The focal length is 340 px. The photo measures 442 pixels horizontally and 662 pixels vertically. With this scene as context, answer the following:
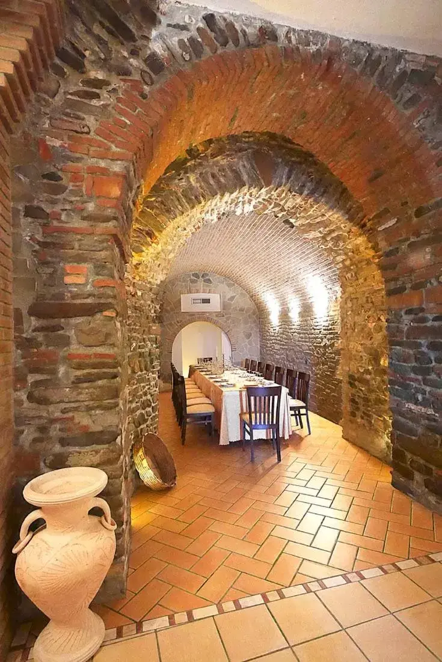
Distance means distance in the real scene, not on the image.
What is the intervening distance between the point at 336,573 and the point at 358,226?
10.8ft

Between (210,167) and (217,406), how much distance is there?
3.07m

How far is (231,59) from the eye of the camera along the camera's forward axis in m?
2.21

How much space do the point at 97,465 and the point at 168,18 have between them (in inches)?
106

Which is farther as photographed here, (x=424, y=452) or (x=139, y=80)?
(x=424, y=452)

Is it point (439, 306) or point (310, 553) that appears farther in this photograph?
point (439, 306)

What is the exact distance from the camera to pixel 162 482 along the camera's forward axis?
3.17m

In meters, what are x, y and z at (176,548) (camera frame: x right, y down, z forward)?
(-0.31, 1.51, 2.34)

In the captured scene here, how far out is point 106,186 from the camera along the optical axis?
6.27 ft

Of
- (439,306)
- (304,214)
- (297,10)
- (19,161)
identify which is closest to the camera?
(19,161)

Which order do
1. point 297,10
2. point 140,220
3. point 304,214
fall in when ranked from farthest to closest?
point 304,214, point 140,220, point 297,10

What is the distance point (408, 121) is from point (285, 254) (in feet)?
11.9

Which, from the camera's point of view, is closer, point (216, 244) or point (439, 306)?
point (439, 306)

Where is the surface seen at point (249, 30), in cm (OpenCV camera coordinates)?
(19, -198, 221)

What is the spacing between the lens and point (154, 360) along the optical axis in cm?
420

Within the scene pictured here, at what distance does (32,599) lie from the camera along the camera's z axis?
1476mm

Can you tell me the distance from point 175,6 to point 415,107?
183cm

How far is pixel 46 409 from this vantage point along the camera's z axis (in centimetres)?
183

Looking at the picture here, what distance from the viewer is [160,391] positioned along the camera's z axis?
32.4ft

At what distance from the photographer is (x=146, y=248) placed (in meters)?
3.53

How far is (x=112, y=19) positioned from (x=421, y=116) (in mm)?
2240

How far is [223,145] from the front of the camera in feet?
11.7

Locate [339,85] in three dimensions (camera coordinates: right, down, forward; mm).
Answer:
(891, -1847, 2537)
